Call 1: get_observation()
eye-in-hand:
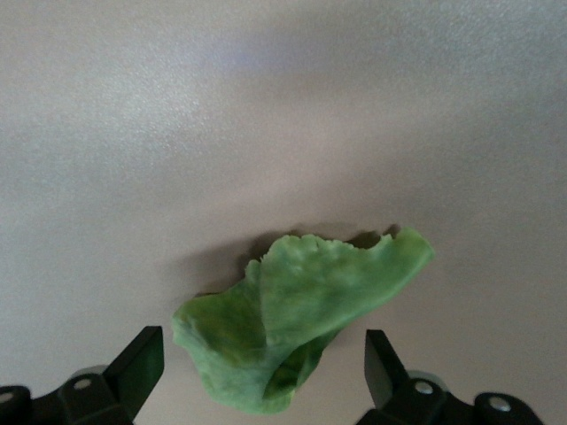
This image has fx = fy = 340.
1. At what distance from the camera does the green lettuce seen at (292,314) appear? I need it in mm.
around 132 millimeters
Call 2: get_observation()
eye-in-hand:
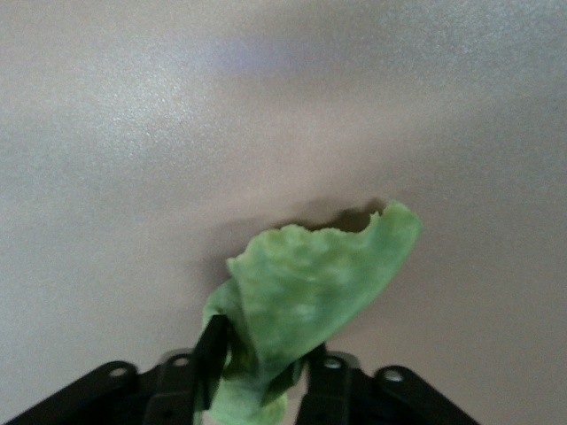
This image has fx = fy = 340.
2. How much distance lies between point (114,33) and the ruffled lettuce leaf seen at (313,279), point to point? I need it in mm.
around 112 millimeters
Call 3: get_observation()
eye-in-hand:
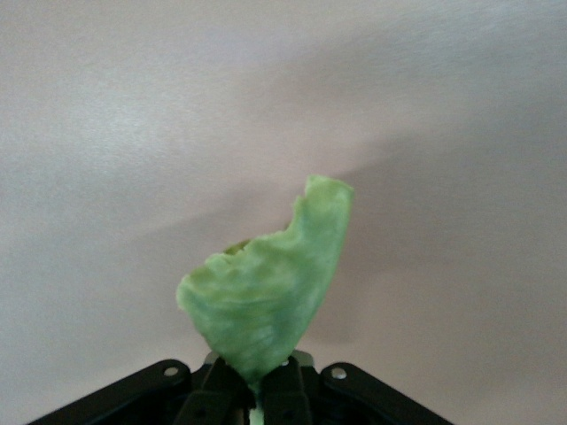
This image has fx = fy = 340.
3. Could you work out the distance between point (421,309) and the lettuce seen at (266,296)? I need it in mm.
around 136 millimeters
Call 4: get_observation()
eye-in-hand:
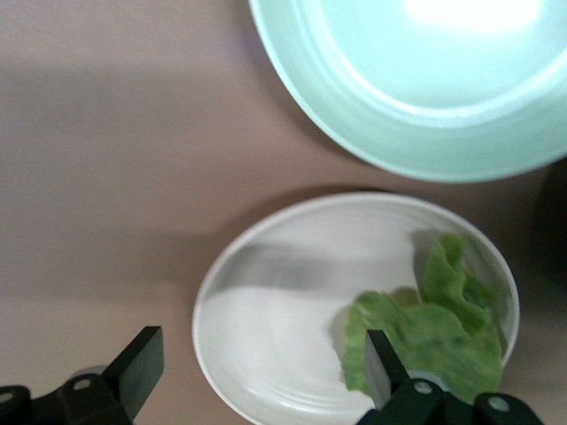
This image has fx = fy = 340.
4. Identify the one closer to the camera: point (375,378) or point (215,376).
point (375,378)
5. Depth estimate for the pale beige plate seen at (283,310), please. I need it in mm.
around 226 millimeters
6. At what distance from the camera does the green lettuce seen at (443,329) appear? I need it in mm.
around 203 millimeters
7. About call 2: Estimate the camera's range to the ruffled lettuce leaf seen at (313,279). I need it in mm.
around 128 millimeters
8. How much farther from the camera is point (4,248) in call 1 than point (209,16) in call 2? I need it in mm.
45 millimeters
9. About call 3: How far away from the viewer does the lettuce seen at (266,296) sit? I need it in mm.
around 116 millimeters
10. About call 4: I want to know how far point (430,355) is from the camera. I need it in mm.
around 225 millimeters
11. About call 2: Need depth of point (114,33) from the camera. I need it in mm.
around 119 millimeters
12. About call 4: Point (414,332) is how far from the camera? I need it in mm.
around 214 millimeters
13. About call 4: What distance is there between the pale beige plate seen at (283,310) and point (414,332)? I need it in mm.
around 84 millimeters
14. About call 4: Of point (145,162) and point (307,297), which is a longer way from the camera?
point (307,297)
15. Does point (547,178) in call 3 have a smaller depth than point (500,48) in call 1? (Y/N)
N
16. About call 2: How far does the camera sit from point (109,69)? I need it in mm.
around 123 millimeters
